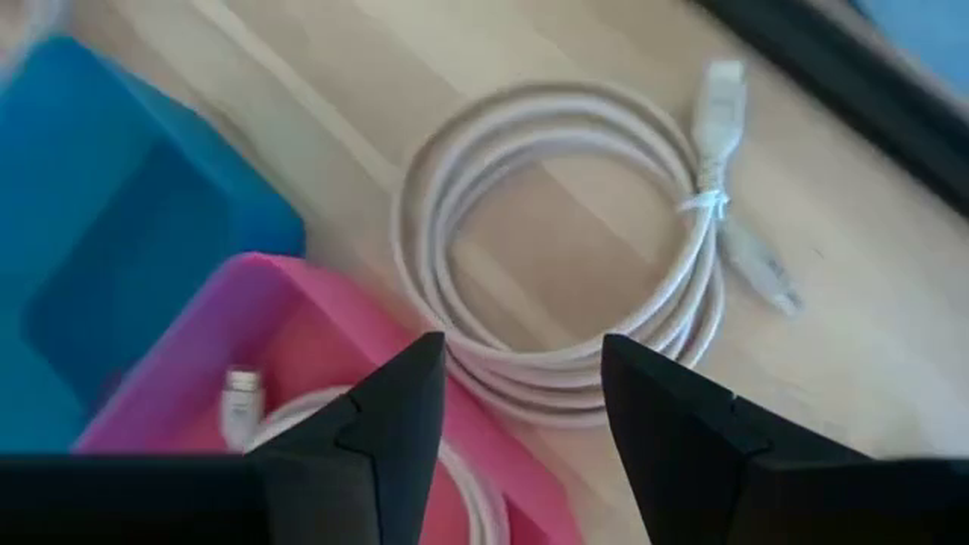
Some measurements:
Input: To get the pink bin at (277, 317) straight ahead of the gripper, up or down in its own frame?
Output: down
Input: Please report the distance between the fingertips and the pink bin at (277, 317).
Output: 0.180 m
